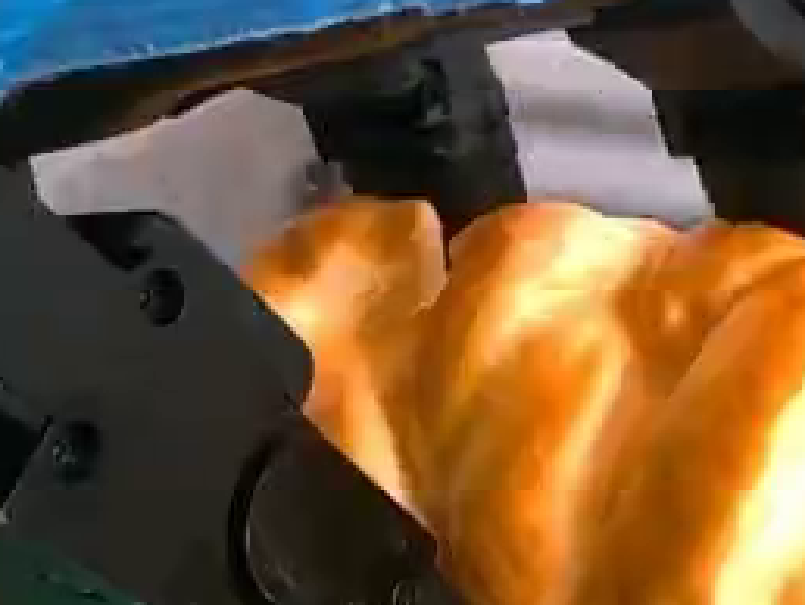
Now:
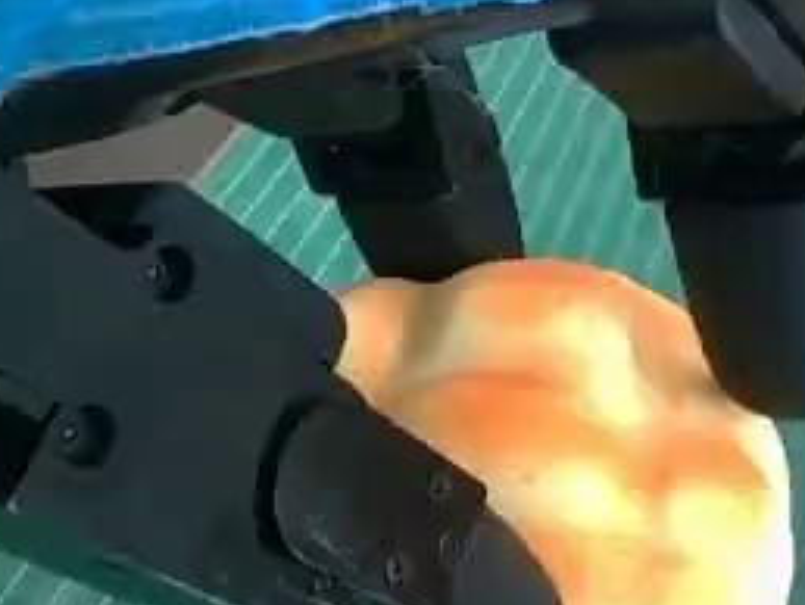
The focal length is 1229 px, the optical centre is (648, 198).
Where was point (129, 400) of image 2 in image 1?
on the gripper
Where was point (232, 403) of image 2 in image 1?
on the gripper
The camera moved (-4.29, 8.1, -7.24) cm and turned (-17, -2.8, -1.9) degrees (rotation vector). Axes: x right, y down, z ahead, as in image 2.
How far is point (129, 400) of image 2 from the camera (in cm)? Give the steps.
Match in image 1: it moves with the camera, so can't triangulate
Estimated depth: about 7.9 cm
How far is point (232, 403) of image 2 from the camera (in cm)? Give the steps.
Match in image 1: it moves with the camera, so can't triangulate
Estimated depth: about 8.7 cm
